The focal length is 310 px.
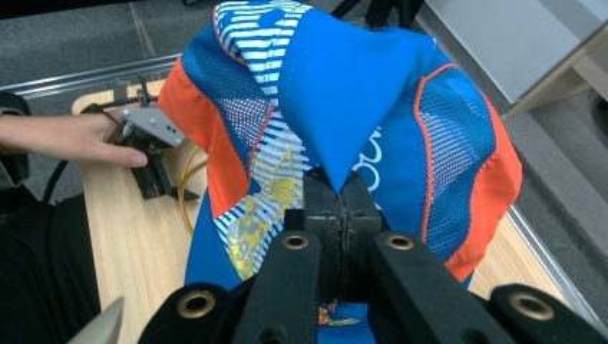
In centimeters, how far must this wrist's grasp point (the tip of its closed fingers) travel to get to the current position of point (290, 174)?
1.6

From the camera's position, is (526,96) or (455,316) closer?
(455,316)

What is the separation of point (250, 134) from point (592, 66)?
149.1 cm

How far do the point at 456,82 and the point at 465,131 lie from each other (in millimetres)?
21

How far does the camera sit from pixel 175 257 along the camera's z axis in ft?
1.36

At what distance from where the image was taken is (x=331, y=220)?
81 millimetres

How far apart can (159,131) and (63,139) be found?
114 mm

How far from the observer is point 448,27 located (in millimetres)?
1497

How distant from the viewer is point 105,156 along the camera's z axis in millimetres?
363

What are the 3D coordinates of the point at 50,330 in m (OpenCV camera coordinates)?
(-0.310, 0.195, 0.381)

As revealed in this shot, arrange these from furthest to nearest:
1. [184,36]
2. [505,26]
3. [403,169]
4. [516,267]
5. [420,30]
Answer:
[420,30] > [184,36] > [505,26] > [516,267] > [403,169]

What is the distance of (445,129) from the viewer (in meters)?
0.12

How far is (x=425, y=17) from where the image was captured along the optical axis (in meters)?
1.58

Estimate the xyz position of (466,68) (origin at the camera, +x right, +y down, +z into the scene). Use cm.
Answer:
(78.8, -50.0, 149.5)

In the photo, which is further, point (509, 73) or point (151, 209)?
point (509, 73)

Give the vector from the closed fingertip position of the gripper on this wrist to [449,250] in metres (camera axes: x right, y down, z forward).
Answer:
(0.047, 0.023, 0.006)

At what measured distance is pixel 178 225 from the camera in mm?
432

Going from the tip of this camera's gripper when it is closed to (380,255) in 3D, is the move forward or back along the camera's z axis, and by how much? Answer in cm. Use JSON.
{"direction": "back", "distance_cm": 4.4}

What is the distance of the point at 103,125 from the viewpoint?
0.38 m

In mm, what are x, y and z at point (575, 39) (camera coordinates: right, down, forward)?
(958, -466, 1091)

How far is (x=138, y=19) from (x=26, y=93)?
1.841 ft

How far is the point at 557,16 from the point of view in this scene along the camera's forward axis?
3.640 feet

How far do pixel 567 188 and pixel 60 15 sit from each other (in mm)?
2309

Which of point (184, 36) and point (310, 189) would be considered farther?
point (184, 36)

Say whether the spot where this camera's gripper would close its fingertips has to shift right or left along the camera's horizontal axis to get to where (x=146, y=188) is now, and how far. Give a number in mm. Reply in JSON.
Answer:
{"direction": "left", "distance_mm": 203}

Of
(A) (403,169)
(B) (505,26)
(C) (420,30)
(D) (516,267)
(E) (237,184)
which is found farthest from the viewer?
(C) (420,30)

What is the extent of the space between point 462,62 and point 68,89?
1738 millimetres
